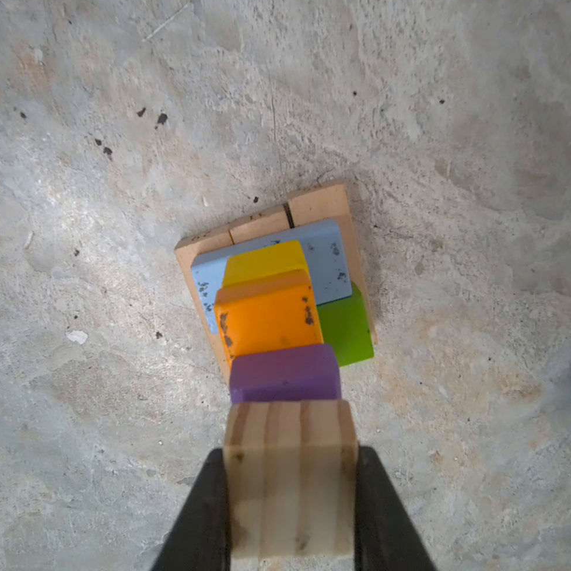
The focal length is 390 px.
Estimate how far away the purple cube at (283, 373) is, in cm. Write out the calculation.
True size ≈ 2.9 cm
Endpoints: (230, 376), (339, 371)
Size in pixels = √((339 − 230)² + (376 − 371)²) = 109 px
Depth = focal length × true size / size in pixels = 390 × 2.9 / 109 = 10.4 cm
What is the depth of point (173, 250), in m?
0.179
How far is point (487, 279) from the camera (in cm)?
19.9
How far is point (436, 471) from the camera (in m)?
0.231
